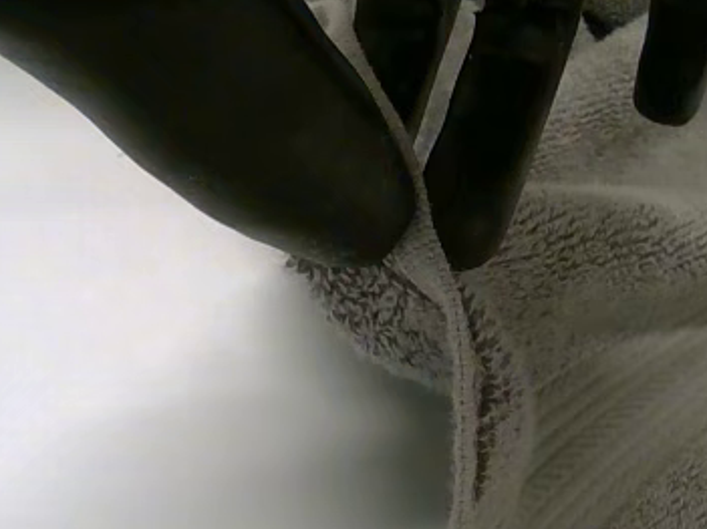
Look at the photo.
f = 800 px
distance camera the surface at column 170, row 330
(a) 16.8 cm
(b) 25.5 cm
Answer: (b)
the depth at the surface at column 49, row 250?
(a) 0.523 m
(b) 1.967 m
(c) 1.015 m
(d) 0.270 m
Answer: (d)
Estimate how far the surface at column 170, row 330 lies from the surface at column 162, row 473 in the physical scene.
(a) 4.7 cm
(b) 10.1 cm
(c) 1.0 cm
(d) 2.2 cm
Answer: (a)
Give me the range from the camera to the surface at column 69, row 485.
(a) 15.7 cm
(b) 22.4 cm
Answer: (b)
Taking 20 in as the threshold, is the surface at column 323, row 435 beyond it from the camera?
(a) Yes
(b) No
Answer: (b)
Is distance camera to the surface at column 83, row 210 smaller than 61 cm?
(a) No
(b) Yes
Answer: (b)
